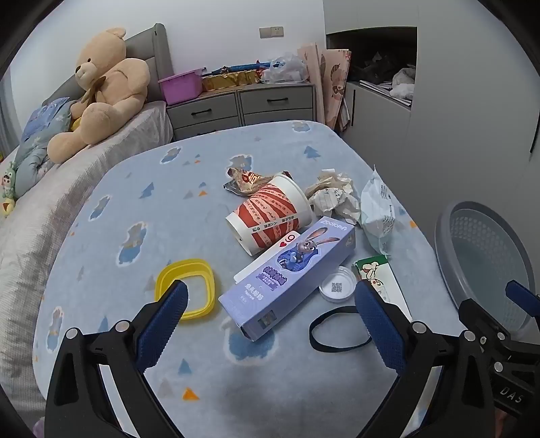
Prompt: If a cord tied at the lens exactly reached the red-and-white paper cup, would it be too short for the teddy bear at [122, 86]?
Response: yes

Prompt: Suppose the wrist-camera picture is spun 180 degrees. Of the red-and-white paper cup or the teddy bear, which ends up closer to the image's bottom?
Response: the teddy bear

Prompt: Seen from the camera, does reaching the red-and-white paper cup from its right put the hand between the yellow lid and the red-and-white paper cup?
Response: no

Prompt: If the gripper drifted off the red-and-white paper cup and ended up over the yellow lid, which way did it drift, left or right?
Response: left

